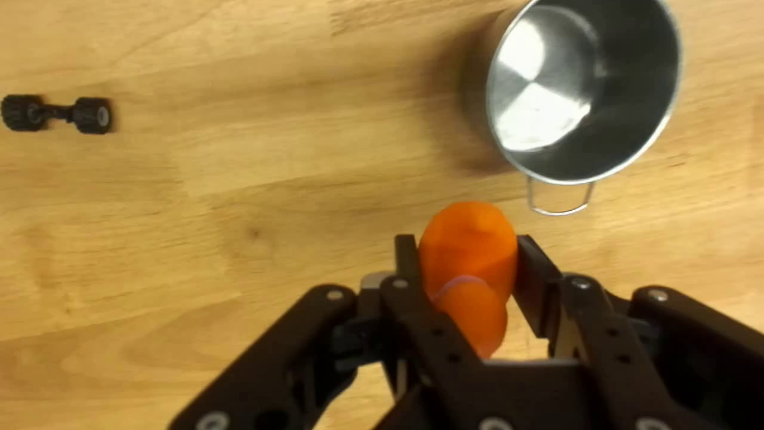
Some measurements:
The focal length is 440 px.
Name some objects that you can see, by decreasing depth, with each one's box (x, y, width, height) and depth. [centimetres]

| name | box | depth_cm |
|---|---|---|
| stainless steel pot | [467, 0, 215, 216] | 27.5 |
| black toy wheel axle | [1, 95, 111, 39] | 24.3 |

